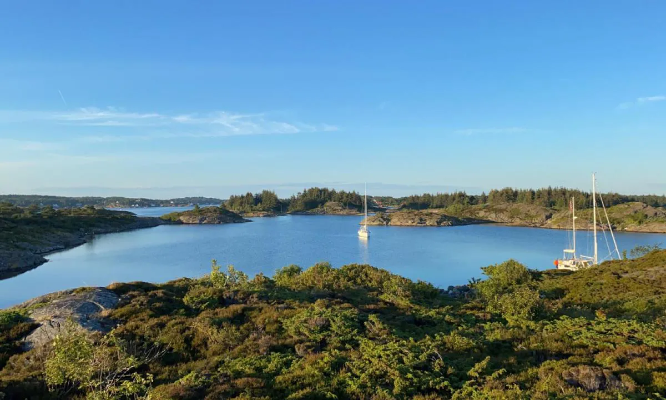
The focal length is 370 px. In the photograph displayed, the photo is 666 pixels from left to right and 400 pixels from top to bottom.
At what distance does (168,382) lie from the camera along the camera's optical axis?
7676 mm

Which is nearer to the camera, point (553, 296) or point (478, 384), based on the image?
point (478, 384)

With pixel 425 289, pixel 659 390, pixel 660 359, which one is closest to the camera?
pixel 659 390

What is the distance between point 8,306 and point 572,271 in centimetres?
4293

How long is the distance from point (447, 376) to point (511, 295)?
23.1 feet

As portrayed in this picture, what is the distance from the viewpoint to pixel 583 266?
116 ft

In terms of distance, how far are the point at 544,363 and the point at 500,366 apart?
88 cm

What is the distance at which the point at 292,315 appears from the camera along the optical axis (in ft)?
39.0

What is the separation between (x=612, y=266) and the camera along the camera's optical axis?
24734 millimetres

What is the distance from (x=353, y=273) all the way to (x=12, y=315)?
15049 mm

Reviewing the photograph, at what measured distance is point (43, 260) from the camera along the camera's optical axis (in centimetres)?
5234

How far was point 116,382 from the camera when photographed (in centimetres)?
692

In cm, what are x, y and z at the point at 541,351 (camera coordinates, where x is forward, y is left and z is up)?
(874, -493, -358)

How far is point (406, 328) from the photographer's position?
444 inches

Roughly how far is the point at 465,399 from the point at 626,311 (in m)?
11.6

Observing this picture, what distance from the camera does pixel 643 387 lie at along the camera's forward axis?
6.55m

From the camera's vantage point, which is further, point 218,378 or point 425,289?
point 425,289

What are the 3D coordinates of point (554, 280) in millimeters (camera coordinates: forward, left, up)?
(22297, -13380, -4873)

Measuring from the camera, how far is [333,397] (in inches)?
267

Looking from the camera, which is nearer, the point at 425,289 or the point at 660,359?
the point at 660,359

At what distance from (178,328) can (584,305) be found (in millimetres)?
16301

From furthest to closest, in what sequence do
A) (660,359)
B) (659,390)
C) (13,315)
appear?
(13,315), (660,359), (659,390)

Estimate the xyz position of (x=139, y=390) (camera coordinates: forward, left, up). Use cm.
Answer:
(631, 331, -325)
